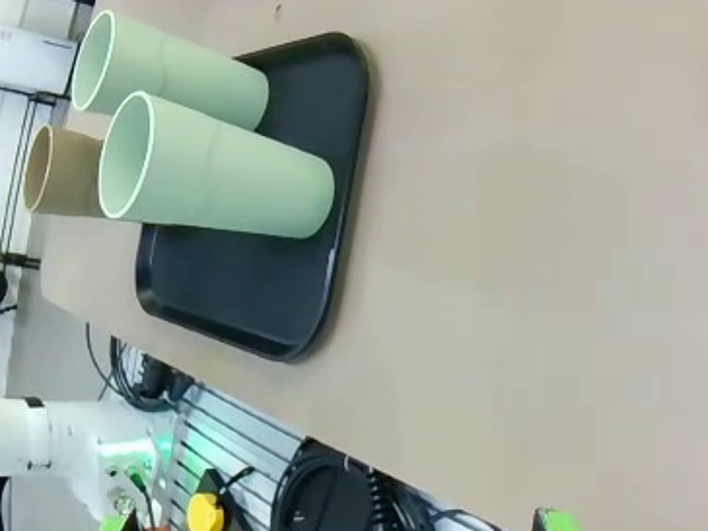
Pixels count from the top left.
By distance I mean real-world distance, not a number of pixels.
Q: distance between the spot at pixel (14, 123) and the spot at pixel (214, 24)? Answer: Roughly 383.9 cm in a straight line.
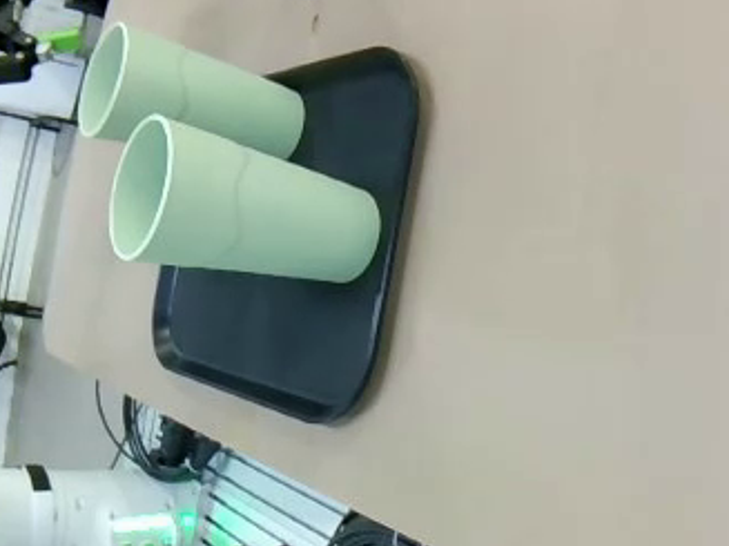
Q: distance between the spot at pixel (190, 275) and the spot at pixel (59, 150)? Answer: Roughly 381.6 cm in a straight line.
